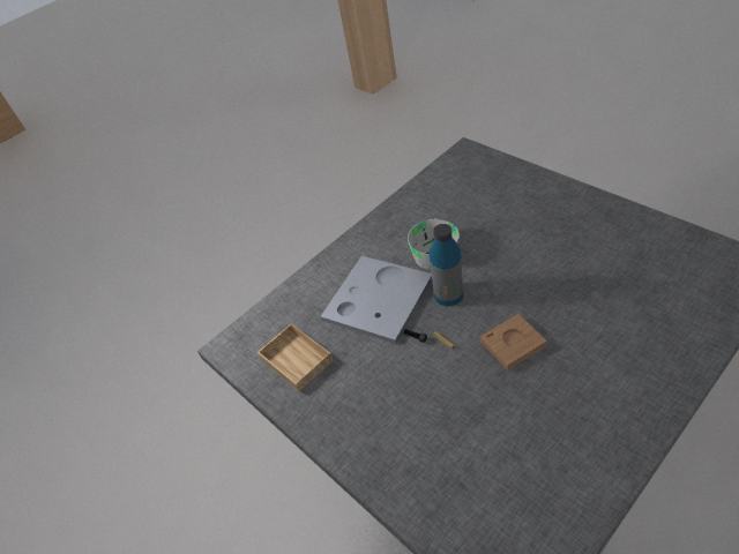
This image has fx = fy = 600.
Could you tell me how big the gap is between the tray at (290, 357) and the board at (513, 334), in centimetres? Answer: 25.1 centimeters.
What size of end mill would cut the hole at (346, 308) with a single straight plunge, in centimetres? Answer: 3.4 centimeters.
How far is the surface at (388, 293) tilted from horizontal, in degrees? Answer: 0°.
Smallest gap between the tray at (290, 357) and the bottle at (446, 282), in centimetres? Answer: 21.5 centimeters.
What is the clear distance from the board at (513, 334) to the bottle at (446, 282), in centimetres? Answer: 8.9 centimeters.
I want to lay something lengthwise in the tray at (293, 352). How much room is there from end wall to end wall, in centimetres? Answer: 10.0 centimeters.
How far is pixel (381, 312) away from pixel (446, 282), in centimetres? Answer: 13.0 centimeters.
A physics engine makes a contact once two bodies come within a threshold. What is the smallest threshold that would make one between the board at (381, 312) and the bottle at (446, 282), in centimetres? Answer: 1.7 centimeters.
